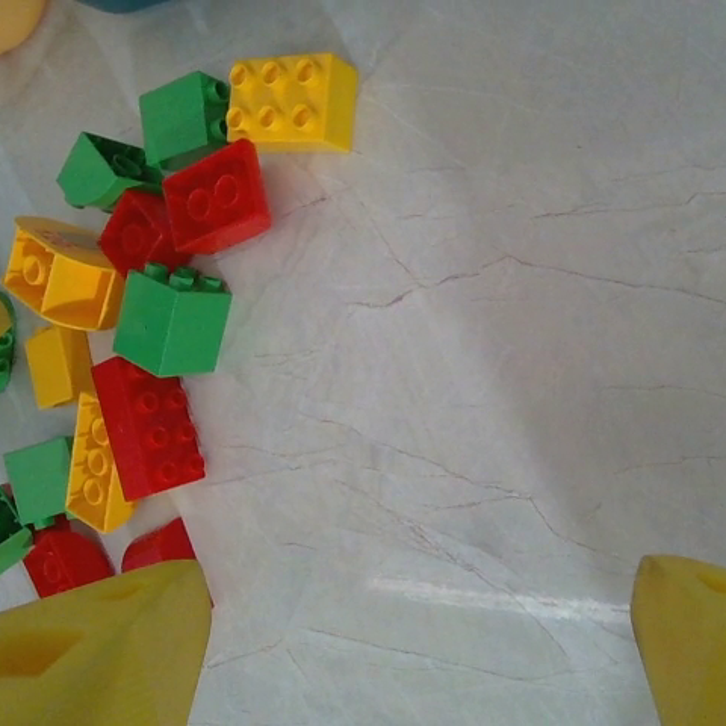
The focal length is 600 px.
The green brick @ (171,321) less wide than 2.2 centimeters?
No
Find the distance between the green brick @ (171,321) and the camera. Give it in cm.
24.4 centimeters
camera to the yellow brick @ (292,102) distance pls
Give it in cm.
22.2 centimeters
